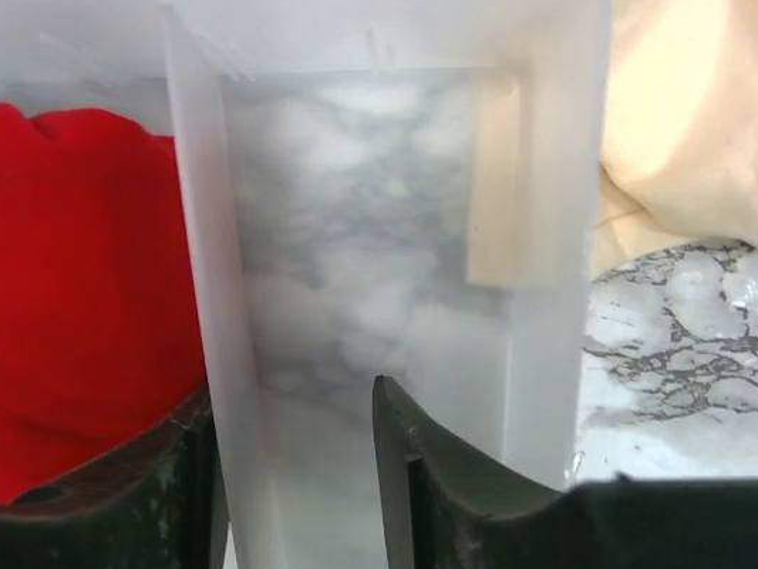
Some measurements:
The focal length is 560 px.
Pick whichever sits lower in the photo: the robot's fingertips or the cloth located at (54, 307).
the robot's fingertips

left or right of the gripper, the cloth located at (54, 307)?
left

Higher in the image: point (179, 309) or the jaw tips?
point (179, 309)

